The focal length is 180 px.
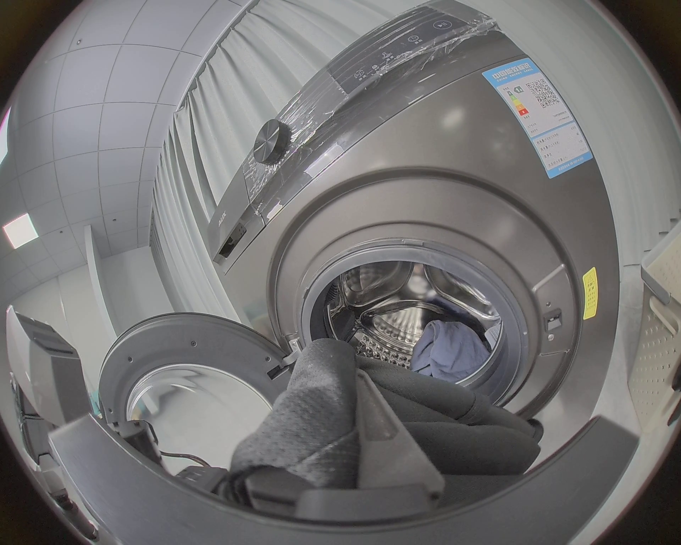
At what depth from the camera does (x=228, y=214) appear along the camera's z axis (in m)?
0.286

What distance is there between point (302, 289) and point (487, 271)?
9.28 inches

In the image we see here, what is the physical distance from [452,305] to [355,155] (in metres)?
0.439

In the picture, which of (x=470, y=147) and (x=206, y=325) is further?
(x=206, y=325)

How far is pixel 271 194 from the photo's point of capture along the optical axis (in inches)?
8.92

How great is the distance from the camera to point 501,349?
0.203 metres

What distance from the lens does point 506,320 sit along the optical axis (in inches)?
5.70

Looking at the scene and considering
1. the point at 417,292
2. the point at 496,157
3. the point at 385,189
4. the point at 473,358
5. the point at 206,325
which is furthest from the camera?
the point at 417,292

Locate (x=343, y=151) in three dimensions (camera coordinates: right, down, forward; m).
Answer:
(0.002, -0.122, 0.167)

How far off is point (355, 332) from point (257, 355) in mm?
372

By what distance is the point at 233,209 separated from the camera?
0.274 meters

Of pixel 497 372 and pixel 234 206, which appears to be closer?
pixel 497 372

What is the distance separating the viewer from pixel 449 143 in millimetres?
123

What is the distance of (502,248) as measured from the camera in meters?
0.136

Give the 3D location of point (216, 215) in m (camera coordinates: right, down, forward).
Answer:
(-0.252, -0.115, 0.321)

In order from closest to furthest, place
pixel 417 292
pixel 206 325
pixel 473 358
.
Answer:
pixel 206 325 → pixel 473 358 → pixel 417 292

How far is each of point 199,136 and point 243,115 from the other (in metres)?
0.592

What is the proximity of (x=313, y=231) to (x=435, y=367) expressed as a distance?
0.357 metres

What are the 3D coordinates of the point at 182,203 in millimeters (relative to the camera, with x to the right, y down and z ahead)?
(-1319, -575, 1176)

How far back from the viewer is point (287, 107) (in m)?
0.182

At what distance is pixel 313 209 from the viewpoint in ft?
0.698

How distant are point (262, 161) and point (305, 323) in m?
0.238

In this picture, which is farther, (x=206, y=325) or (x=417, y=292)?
(x=417, y=292)
